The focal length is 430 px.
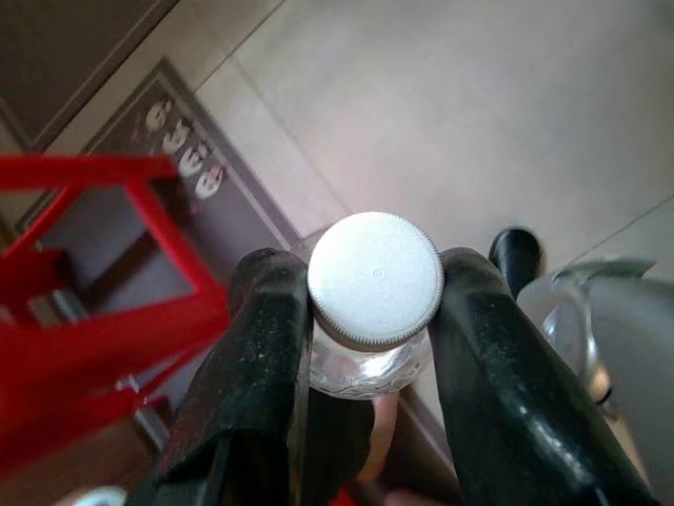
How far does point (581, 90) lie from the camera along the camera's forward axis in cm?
58.5

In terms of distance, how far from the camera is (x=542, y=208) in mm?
613

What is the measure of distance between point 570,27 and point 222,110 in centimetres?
54.3

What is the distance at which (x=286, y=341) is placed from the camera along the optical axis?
0.213ft

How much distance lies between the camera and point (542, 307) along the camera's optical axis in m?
0.337

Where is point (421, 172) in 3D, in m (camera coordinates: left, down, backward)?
(-0.123, -0.118, -0.653)

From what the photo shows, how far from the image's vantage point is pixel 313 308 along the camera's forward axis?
85mm

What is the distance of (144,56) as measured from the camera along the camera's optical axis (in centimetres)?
76.8

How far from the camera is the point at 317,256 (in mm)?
88

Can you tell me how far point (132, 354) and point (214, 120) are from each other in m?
0.427

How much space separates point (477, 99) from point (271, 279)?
620 millimetres

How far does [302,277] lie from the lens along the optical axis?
0.290 feet

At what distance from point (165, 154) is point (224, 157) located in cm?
12.1

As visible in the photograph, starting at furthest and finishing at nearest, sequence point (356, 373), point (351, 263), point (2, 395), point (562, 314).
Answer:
point (2, 395)
point (562, 314)
point (356, 373)
point (351, 263)

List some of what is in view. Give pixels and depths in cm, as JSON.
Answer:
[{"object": "bottle", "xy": [364, 364], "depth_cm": 10.7}]

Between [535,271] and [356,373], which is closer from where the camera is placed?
[356,373]

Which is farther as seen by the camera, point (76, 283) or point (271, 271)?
point (76, 283)

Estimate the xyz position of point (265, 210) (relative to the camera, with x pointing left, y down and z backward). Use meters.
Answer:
(0.129, -0.068, -0.733)
